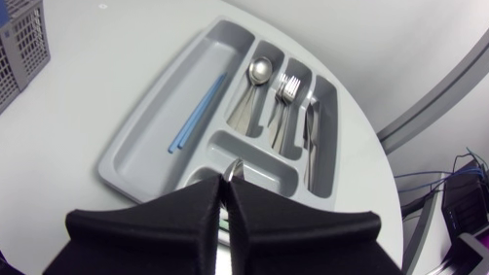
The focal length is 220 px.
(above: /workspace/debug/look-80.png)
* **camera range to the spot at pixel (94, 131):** 23 cm
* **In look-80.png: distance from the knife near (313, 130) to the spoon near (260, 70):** 15 cm
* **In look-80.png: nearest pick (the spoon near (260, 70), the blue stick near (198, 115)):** the blue stick
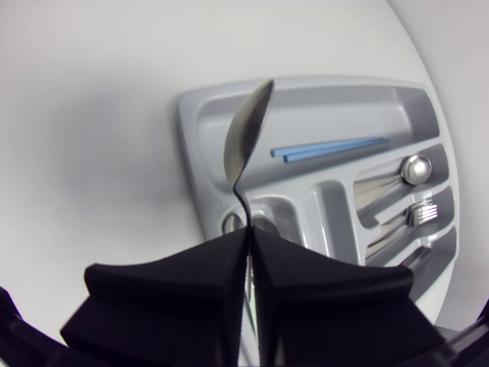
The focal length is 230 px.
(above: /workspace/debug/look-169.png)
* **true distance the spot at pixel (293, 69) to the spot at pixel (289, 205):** 16 cm
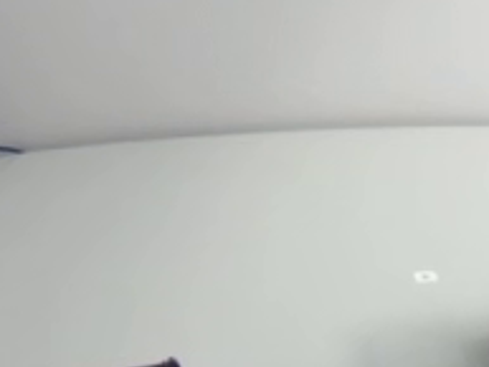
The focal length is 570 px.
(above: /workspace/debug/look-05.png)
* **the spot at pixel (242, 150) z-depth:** 72 cm
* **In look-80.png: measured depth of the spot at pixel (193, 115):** 30 cm
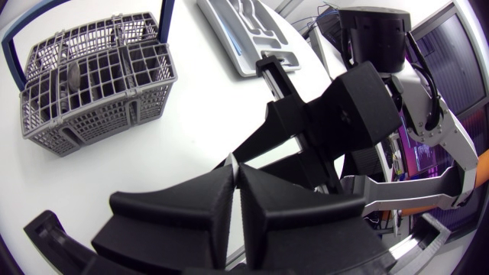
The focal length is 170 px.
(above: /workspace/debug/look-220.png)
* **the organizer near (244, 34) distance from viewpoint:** 45 cm
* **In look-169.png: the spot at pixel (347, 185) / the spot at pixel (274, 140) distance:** 8 cm
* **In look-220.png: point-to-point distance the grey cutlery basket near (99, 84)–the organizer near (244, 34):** 41 cm
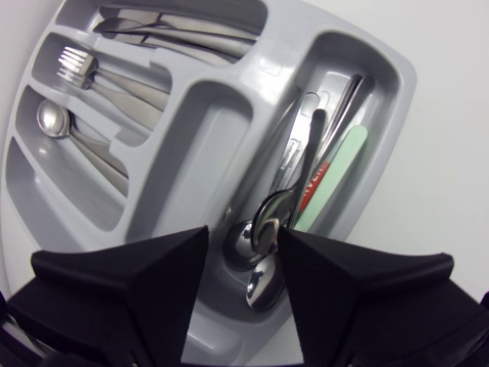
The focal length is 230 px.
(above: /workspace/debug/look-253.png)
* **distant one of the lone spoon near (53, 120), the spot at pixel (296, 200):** the lone spoon near (53, 120)
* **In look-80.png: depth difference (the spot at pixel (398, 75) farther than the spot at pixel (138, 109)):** 38 cm
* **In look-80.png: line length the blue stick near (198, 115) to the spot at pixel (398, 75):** 69 cm
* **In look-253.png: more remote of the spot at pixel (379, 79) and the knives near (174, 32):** the knives near (174, 32)
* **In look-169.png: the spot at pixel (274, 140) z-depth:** 22 cm
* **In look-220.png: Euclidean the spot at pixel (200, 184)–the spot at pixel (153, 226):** 3 cm
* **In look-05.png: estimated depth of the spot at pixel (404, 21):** 73 cm
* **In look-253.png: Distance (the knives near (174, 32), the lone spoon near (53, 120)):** 17 cm
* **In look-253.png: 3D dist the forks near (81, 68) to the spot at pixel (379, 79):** 28 cm
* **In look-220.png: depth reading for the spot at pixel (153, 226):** 4 cm
